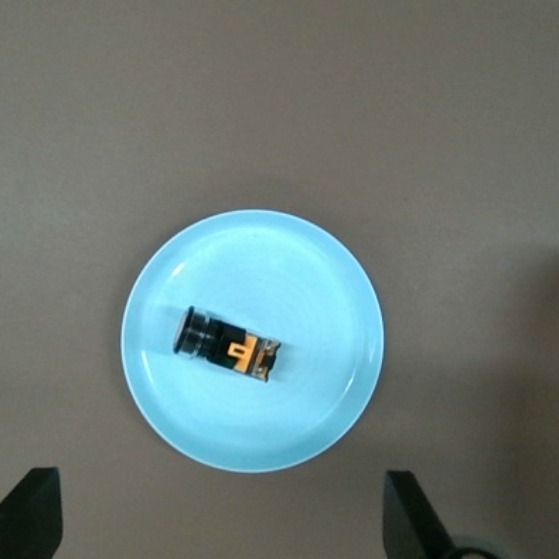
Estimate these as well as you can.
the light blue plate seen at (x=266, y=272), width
approximately 0.185 m
